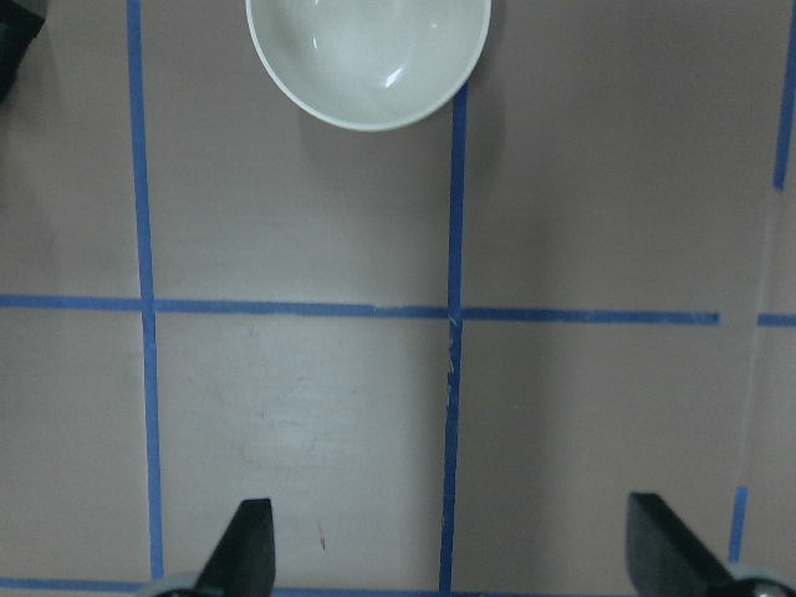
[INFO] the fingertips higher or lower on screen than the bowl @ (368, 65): lower
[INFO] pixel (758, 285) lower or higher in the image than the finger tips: higher
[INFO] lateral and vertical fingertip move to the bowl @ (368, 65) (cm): left by 4, up by 20
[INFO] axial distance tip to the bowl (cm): 28
